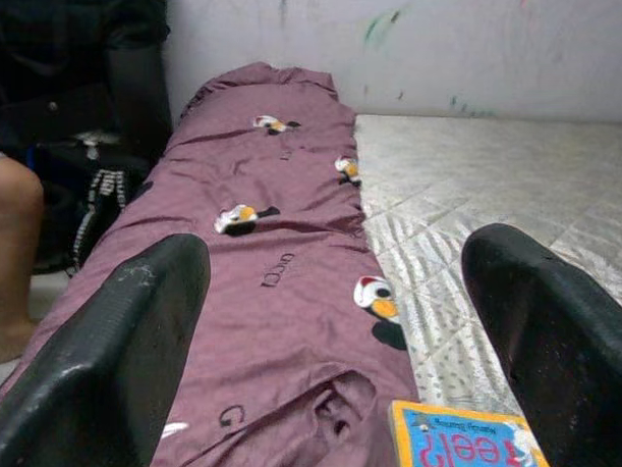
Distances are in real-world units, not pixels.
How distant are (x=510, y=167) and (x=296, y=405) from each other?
2.966 ft

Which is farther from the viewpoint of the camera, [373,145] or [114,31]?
[373,145]

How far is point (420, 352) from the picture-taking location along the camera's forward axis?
526 millimetres

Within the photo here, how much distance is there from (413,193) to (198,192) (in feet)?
1.499

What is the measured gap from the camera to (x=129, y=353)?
62mm

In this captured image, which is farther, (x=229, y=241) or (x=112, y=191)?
(x=112, y=191)

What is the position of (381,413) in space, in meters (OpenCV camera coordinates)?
(0.072, 0.185, 0.427)

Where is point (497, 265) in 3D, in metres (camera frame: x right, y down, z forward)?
(0.039, 0.007, 0.086)

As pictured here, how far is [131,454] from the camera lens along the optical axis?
67 mm

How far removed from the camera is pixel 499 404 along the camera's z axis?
467mm

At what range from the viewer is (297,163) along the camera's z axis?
936 millimetres

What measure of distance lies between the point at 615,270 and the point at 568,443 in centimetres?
77.3

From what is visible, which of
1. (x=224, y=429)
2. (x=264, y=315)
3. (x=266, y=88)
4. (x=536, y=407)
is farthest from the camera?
(x=266, y=88)

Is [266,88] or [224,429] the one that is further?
[266,88]

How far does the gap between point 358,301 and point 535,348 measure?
50.4 cm

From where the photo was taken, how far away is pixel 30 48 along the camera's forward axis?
3.039 feet

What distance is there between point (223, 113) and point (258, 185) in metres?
0.385

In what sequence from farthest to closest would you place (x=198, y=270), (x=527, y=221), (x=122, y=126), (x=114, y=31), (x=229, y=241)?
(x=122, y=126) → (x=114, y=31) → (x=527, y=221) → (x=229, y=241) → (x=198, y=270)

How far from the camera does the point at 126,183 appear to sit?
109.1cm

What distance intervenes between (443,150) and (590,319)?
1.145 meters

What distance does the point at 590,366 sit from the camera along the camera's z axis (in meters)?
0.060

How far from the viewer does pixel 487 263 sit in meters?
0.090

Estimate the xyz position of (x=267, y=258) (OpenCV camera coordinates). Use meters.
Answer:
(-0.069, 0.039, 0.648)
